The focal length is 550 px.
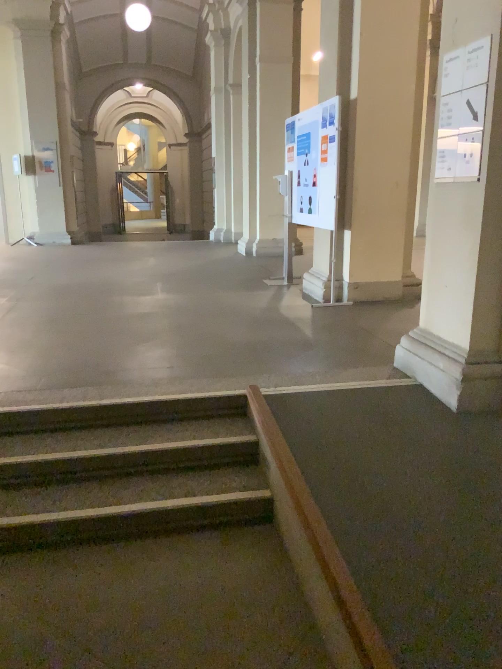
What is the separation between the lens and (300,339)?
4176 mm

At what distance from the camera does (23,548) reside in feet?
7.76

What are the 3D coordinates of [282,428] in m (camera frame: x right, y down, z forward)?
(0.16, 0.50, 2.73)

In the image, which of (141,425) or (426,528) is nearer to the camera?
(426,528)

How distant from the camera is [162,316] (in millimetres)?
4879

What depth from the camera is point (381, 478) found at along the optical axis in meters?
2.35

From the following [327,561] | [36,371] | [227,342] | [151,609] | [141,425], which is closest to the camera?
[327,561]

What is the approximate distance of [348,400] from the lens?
3.06 meters

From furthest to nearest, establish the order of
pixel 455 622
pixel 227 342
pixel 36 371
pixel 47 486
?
pixel 227 342 > pixel 36 371 > pixel 47 486 > pixel 455 622

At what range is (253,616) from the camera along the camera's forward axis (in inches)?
79.2

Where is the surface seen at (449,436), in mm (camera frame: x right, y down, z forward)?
(967, 529, 2686)

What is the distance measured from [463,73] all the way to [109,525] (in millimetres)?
2781

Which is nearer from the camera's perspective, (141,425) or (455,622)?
(455,622)

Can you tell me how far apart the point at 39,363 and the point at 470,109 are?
2981mm

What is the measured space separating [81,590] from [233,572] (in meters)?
0.59

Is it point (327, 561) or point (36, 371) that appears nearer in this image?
point (327, 561)

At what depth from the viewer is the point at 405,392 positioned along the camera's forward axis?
318cm

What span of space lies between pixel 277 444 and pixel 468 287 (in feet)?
4.17

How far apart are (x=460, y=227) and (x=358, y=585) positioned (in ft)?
6.34

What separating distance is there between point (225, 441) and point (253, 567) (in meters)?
0.70

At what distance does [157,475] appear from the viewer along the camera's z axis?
2740 millimetres

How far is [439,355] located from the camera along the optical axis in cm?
315

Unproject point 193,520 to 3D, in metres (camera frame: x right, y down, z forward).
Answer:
(-0.26, 0.89, 2.55)
